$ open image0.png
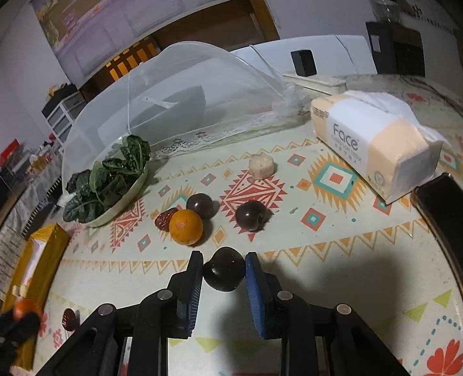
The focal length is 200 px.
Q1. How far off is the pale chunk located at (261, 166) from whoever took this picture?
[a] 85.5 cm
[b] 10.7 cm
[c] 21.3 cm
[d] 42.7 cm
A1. [c] 21.3 cm

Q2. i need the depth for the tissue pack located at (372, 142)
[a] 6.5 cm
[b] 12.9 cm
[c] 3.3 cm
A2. [b] 12.9 cm

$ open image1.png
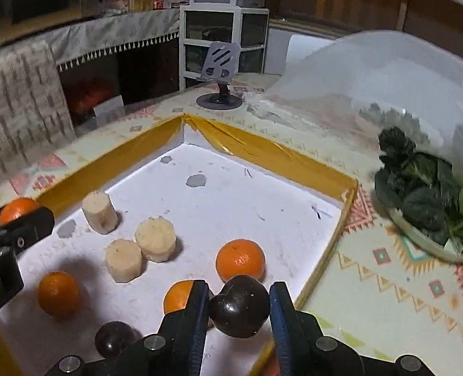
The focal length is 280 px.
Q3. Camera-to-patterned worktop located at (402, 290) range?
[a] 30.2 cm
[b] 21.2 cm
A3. [b] 21.2 cm

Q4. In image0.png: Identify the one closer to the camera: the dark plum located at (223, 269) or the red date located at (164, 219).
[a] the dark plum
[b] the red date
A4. [a] the dark plum

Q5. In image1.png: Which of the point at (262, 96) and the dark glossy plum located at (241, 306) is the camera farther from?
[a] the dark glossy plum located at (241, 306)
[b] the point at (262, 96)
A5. [b] the point at (262, 96)

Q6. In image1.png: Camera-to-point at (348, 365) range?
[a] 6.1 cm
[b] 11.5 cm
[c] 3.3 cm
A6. [a] 6.1 cm

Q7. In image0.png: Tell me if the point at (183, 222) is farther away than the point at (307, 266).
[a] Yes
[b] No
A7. [a] Yes

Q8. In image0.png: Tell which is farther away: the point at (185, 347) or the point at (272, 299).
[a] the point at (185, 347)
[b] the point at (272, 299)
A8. [a] the point at (185, 347)

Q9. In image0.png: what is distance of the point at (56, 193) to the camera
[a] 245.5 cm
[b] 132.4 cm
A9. [b] 132.4 cm

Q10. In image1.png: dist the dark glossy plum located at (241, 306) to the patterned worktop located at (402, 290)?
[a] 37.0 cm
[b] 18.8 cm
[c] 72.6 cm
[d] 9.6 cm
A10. [b] 18.8 cm

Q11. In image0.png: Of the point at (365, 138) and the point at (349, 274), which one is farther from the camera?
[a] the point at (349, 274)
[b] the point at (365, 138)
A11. [b] the point at (365, 138)

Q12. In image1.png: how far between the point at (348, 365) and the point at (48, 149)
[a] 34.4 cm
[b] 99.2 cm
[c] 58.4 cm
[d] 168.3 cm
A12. [b] 99.2 cm

